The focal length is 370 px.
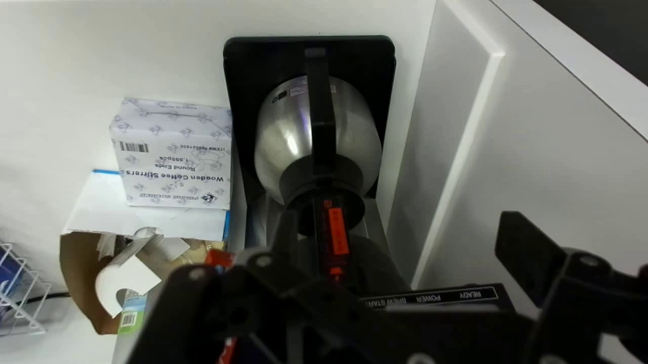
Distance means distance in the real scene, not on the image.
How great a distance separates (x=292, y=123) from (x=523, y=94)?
0.237 metres

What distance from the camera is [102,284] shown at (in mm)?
637

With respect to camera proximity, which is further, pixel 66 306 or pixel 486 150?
pixel 66 306

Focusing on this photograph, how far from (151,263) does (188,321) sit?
2.064 feet

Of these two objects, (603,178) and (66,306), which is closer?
(603,178)

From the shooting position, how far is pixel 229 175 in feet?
1.718

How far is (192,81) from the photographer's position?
1.602 feet

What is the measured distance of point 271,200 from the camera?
0.571 metres

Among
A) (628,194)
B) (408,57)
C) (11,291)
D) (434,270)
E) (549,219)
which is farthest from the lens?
(11,291)

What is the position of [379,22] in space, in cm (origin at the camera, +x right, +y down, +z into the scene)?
(6.6, -20.1, 46.5)

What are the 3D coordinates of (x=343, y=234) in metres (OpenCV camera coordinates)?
(0.012, 0.037, 0.264)

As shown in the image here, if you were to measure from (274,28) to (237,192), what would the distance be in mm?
254

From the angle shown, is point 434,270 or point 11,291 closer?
point 434,270

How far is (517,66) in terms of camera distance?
32.4cm

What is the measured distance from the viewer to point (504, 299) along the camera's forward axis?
0.243 meters

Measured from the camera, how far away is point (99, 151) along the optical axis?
0.550 m

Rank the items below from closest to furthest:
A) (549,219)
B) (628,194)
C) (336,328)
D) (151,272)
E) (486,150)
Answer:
(336,328)
(628,194)
(549,219)
(486,150)
(151,272)

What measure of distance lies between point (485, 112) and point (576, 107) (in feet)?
0.390

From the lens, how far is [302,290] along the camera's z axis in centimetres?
9.3

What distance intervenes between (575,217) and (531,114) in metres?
0.091

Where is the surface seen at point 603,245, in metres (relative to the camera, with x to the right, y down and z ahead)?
(0.187, 0.043, 0.251)

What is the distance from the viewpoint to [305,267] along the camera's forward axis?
10.95 inches

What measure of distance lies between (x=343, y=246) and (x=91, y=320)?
2.108ft
